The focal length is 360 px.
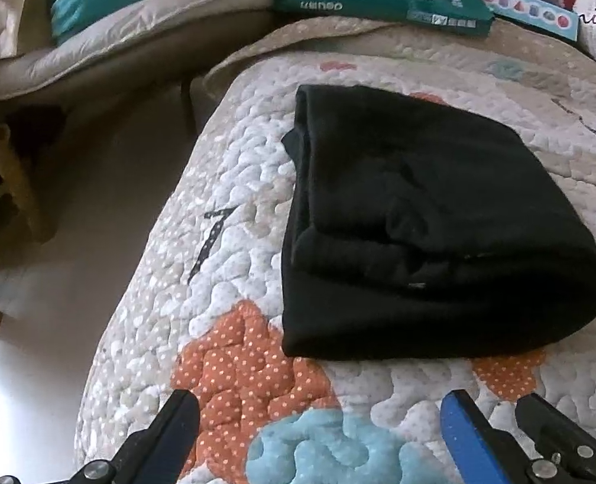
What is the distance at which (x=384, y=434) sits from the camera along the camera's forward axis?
0.145 metres

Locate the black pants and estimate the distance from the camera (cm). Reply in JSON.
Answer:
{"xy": [429, 227], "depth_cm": 15.3}

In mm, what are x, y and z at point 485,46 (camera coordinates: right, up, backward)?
(283, 321, -460)

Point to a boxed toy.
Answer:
(523, 10)

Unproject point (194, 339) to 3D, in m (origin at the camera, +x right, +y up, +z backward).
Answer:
(-0.057, -0.051, -0.186)

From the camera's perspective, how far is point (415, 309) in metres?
0.155

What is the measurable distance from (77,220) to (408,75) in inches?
29.29

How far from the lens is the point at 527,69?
17.91 inches

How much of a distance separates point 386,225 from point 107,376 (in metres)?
0.187

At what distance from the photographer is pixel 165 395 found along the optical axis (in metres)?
0.166

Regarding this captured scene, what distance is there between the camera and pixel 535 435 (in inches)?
4.35

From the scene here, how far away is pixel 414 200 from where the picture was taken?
16.2 cm

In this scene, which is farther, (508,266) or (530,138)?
(530,138)

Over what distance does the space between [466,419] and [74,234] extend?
0.836 metres

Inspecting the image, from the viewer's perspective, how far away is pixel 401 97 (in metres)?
0.226

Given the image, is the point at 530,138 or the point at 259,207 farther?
the point at 530,138

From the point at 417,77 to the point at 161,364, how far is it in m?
0.414

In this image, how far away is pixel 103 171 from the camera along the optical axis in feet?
2.834

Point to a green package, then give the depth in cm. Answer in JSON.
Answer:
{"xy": [381, 3], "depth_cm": 43.8}

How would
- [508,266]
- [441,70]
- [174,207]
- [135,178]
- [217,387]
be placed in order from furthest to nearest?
[135,178]
[441,70]
[174,207]
[217,387]
[508,266]
